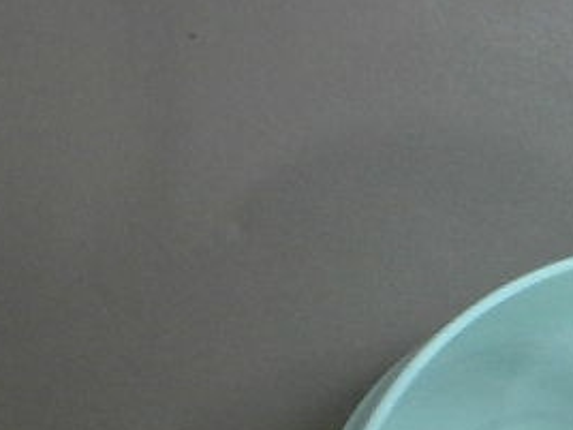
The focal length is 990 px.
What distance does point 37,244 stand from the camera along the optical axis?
196 millimetres

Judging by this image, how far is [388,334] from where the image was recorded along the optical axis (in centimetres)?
21.2

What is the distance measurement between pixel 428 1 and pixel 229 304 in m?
0.081

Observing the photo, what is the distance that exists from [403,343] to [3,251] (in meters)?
0.084

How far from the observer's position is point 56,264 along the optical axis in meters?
0.196

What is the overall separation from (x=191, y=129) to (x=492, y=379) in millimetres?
81

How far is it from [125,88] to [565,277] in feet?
0.310

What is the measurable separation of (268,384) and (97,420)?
1.35 inches

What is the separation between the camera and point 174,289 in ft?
0.661

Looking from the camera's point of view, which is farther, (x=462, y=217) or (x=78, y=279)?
(x=462, y=217)

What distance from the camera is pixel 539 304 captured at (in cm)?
20.2

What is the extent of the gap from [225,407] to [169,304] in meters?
0.023

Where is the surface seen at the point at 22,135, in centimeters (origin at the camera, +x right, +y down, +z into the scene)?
(-5.3, -1.6, 19.7)

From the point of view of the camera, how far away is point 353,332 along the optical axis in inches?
8.25

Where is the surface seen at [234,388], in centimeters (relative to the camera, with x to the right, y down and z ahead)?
(-1.1, 3.4, 20.3)

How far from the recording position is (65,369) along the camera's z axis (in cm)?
19.5

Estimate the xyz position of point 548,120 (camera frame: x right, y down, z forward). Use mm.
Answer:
(59, -21, 225)

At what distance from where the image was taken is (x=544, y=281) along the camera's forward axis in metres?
0.192

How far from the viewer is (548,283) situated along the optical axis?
19.4 cm
